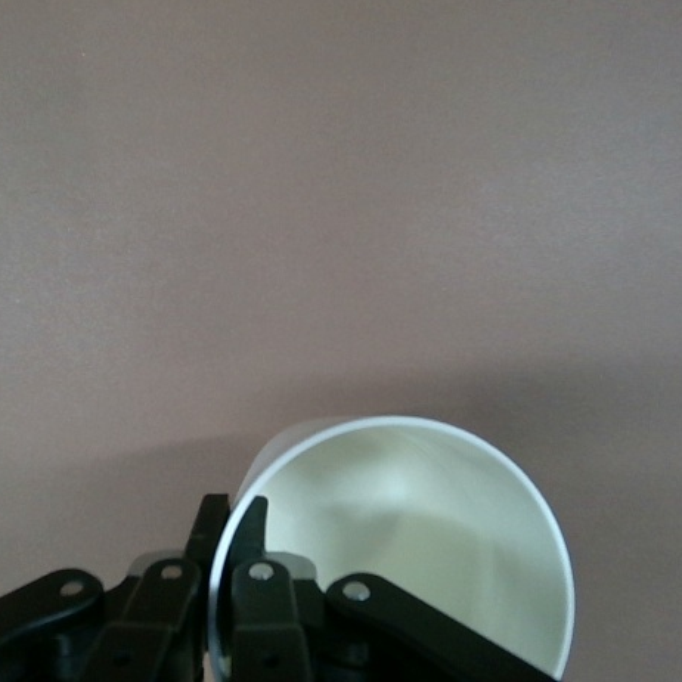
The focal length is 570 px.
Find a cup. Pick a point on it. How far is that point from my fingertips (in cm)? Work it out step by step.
Where the fingertips would meet: pixel (231, 550), depth: about 16.4 cm
Cup: pixel (408, 501), depth: about 19.5 cm
Ahead = object depth - fingertip depth = 19.5 - 16.4 = 3.1 cm
Right of the fingertips: about 5.8 cm
Down from the fingertips: about -0.5 cm
Total distance = sqrt(ahead^2 + right^2 + down^2) = sqrt(3.1^2 + 5.8^2 + (-0.5)^2) = 6.6 cm
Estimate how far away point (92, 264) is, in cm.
25.4
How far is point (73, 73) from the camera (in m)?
0.255
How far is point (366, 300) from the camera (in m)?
0.255
